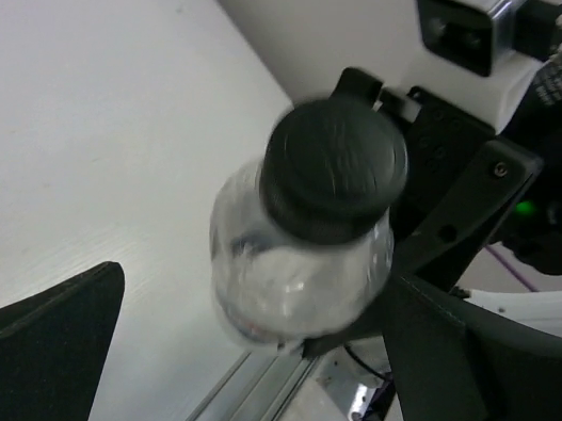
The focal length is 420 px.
the spot at pixel (x=495, y=122) camera range: 19 centimetres
the spot at pixel (x=41, y=109) camera range: 44 centimetres
the spot at pixel (x=442, y=152) camera range: 21 centimetres
